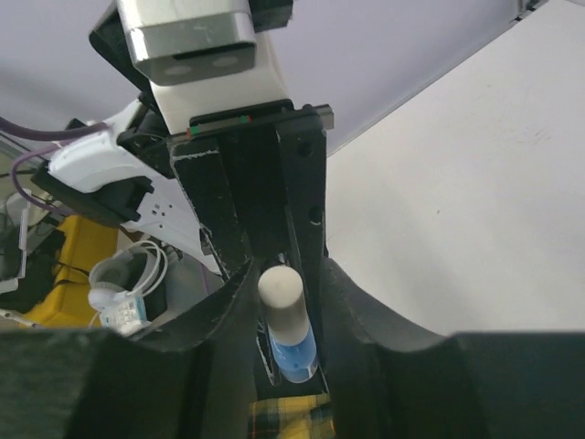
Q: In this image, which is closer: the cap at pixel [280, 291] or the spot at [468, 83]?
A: The cap at pixel [280, 291]
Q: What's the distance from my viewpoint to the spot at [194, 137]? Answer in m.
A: 0.158 metres
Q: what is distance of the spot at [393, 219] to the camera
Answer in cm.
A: 66.7 centimetres
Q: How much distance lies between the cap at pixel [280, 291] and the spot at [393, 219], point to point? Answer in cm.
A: 58.0 centimetres
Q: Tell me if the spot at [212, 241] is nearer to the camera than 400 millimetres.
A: Yes
